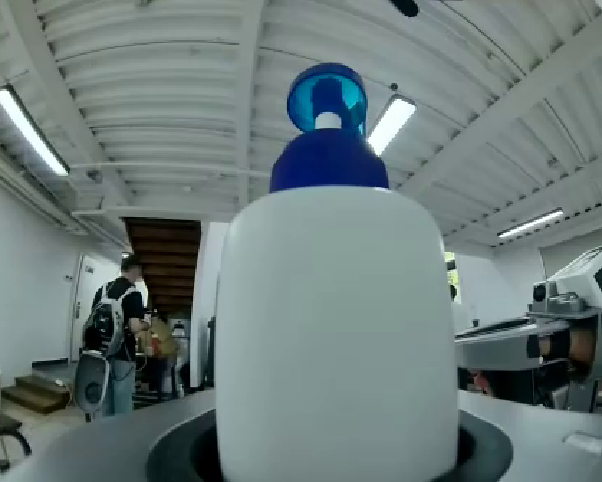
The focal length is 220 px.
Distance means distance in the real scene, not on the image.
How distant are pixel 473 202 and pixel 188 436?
3.826m

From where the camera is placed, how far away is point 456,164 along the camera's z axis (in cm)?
194.2

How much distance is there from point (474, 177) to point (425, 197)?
72.9 centimetres

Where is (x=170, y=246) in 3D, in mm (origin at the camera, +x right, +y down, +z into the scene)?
(-2245, 51, 3556)

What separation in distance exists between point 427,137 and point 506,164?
1205mm

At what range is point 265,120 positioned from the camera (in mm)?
1884

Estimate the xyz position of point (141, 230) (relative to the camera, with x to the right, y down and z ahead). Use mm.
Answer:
(-2619, -226, 3283)

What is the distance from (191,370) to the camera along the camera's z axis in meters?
2.374

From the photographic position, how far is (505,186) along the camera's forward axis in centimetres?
223.6

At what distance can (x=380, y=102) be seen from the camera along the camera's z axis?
1.594m

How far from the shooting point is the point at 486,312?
161.07 inches

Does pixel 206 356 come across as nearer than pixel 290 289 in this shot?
No

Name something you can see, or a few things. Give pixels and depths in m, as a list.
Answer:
- bottle [338,325]: 0.055 m

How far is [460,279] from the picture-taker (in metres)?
4.867

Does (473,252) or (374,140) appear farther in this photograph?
(473,252)

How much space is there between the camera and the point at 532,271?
331.1 centimetres

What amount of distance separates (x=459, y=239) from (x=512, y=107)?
324.1cm

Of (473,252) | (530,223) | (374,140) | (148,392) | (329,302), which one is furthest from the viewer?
(473,252)
